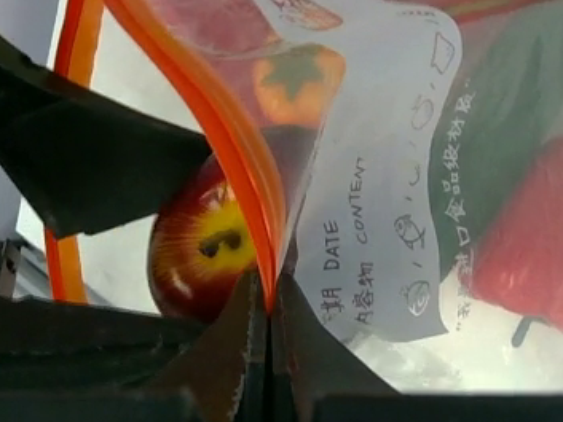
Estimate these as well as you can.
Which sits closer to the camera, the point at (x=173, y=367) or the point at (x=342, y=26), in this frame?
The point at (x=173, y=367)
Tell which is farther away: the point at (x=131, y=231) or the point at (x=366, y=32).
The point at (x=131, y=231)
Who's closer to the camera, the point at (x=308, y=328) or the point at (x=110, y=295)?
The point at (x=308, y=328)
